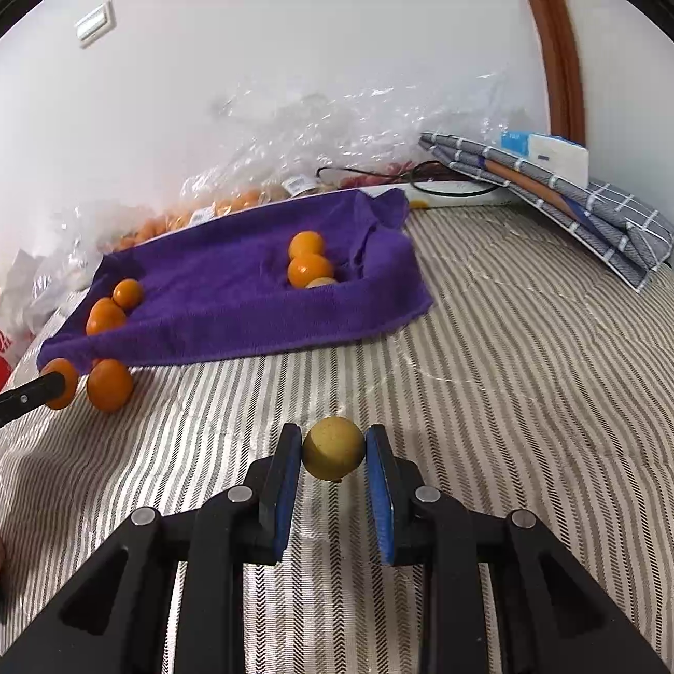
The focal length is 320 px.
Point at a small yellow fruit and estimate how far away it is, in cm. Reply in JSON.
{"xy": [332, 448], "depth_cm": 10.8}
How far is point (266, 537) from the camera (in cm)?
6.3
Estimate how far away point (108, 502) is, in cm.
13.9
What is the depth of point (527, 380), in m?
0.153
